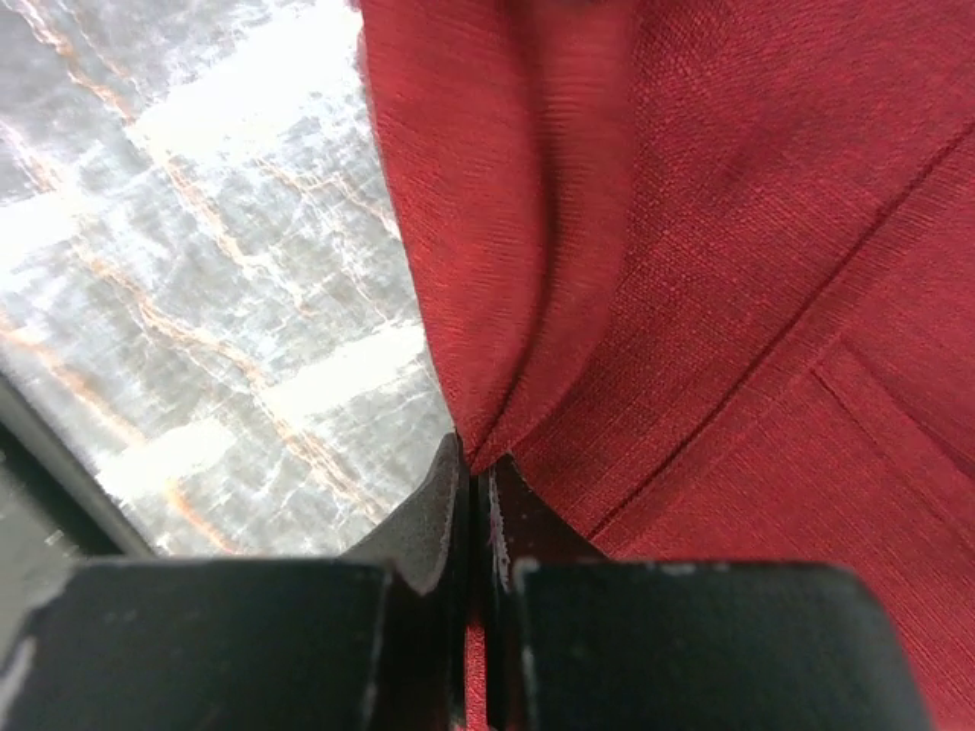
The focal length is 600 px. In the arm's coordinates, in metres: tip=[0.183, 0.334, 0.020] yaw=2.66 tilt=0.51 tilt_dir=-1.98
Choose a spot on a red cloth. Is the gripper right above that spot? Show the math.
Red cloth: at (689, 213)
Spot straight below the gripper: (478, 436)
Error right in the picture ≈ 0.048 m
Error up in the picture ≈ 0.057 m
Picture right, in the arm's axes = (cos(yaw), sin(yaw)) = (cos(2.66), sin(2.66)) = (-0.886, 0.463)
Picture up, in the arm's axes = (-sin(yaw), cos(yaw)) = (-0.463, -0.886)
Move = error right · picture right + error up · picture up = 0.048 · (-0.886, 0.463) + 0.057 · (-0.463, -0.886) = (-0.069, -0.028) m
Goal = tip + move = (0.183, 0.334) + (-0.069, -0.028) = (0.114, 0.306) m
Length of the move = √((-0.069)² + (-0.028)²) = 0.074 m
Lined up (within 0.02 m)? 0.074 ≥ 0.02, so no
